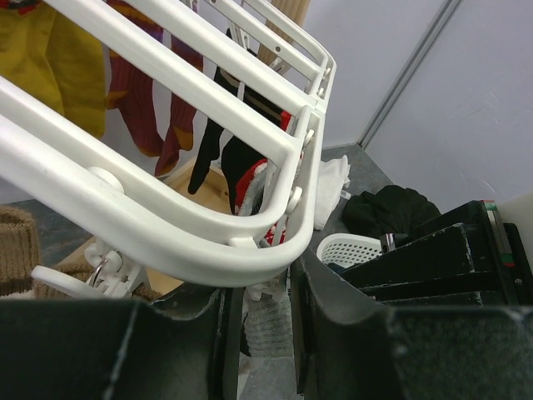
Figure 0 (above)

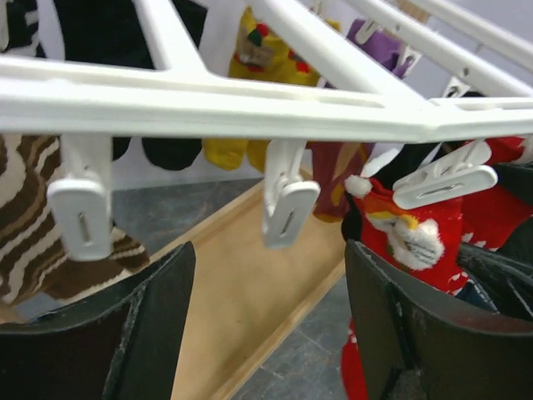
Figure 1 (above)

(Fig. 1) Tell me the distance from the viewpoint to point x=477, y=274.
0.215 m, roughly.
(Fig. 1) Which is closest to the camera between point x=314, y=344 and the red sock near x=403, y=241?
The red sock near x=403, y=241.
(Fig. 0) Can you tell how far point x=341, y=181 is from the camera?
About 0.763 m.
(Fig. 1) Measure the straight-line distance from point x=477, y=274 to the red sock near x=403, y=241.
I get 0.051 m.
